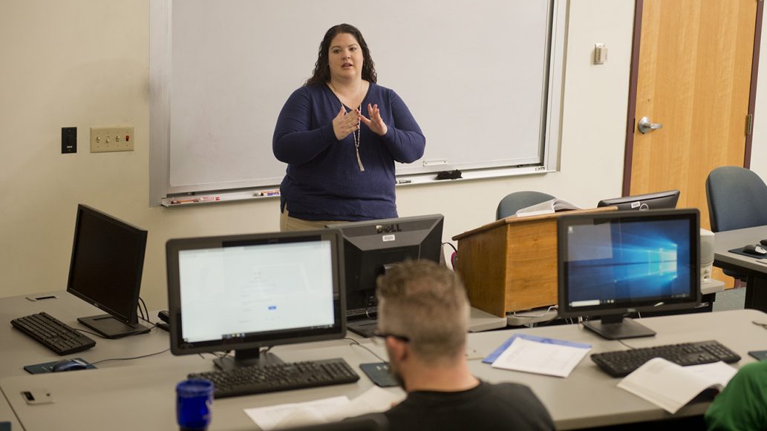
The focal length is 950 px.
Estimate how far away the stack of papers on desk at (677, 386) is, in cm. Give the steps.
Opposite edges: (617, 383), (722, 389)
Physical span ≈ 29.6 cm
Apparent span = √((722 - 617)² + (389 - 383)²) = 105 px
Distance = focal length · physical span / apparent span = 950 · 29.6 / 105 = 267.8 cm
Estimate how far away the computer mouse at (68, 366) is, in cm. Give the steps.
Opposite edges: (51, 368), (88, 364)
Physical span ≈ 10.7 cm
Apparent span = √((88 - 51)² + (368 - 364)²) = 37 px
Distance = focal length · physical span / apparent span = 950 · 10.7 / 37 = 274.7 cm
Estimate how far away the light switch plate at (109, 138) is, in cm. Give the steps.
Opposite edges: (89, 140), (134, 139)
Physical span ≈ 19.8 cm
Apparent span = √((134 - 89)² + (140 - 139)²) = 45 px
Distance = focal length · physical span / apparent span = 950 · 19.8 / 45 = 418.0 cm
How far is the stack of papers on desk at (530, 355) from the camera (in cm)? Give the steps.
Opposite edges: (483, 361), (591, 348)
Physical span ≈ 33.4 cm
Apparent span = √((591 - 483)² + (361 - 348)²) = 109 px
Distance = focal length · physical span / apparent span = 950 · 33.4 / 109 = 291.1 cm
